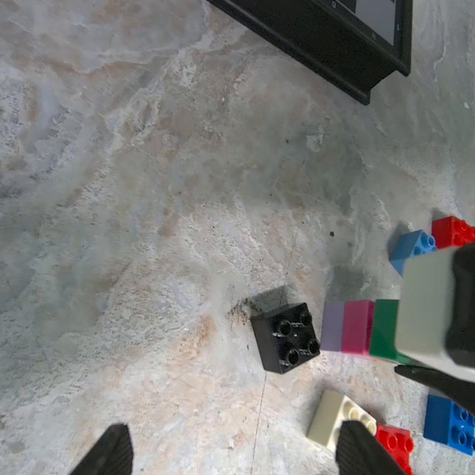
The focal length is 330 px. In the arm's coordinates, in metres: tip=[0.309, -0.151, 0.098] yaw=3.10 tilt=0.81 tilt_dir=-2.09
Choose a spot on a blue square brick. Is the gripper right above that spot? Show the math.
Blue square brick: pixel (452, 424)
Spot straight below the gripper: (158, 389)
Error right in the image ≈ 0.223 m
Error up in the image ≈ -0.037 m
Image right, in the arm's axes = (cos(yaw), sin(yaw)) = (cos(3.10), sin(3.10)) = (-0.999, 0.042)
Image up, in the arm's axes = (-sin(yaw), cos(yaw)) = (-0.042, -0.999)
Move = error right * image right + error up * image up = 0.223 * (-0.999, 0.042) + (-0.037) * (-0.042, -0.999) = (-0.221, 0.046) m
Goal = tip + move = (0.309, -0.151) + (-0.221, 0.046) = (0.088, -0.105) m
Distance to move = sqrt((-0.221)^2 + 0.046^2) = 0.226 m
Lined up (within 0.02 m)? 0.226 >= 0.02, so no
